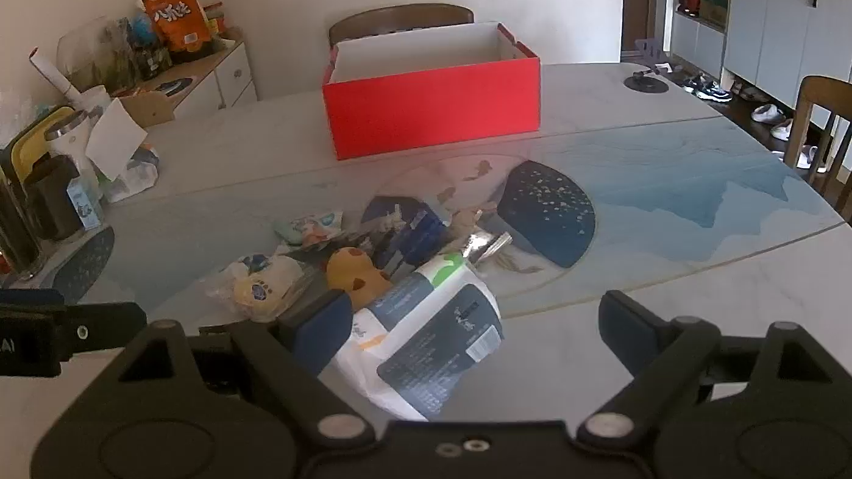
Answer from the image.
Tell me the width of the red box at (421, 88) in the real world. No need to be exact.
about 28 cm

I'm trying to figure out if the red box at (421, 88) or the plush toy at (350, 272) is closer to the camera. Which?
the plush toy

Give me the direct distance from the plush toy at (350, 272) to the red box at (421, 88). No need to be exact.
about 29 cm

